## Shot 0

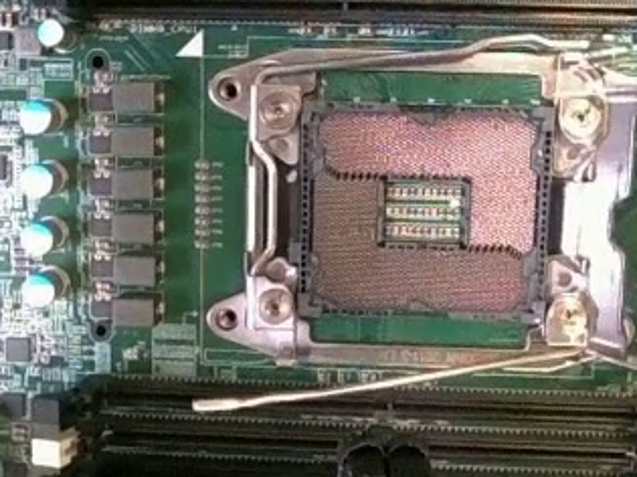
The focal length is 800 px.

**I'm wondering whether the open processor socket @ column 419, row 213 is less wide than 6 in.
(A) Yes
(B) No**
A

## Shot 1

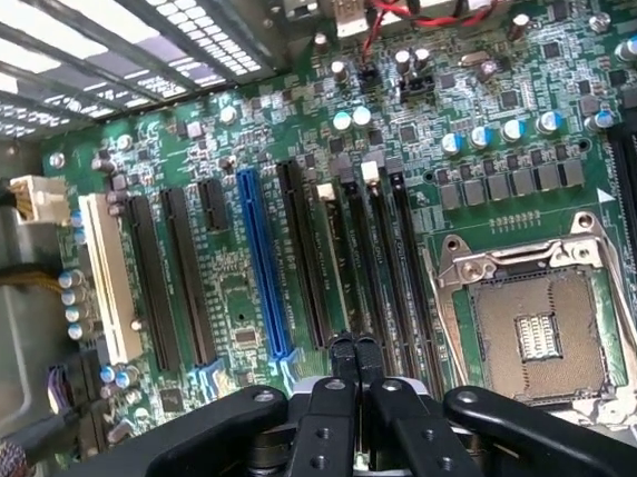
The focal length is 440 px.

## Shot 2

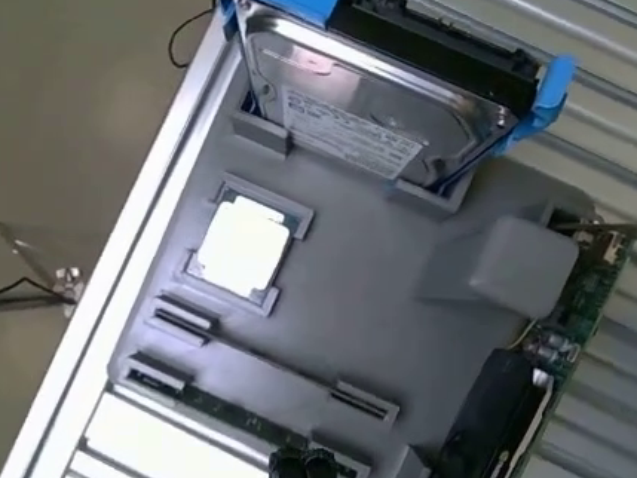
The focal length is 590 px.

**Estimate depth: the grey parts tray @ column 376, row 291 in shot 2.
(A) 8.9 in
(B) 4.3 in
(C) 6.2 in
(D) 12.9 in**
D

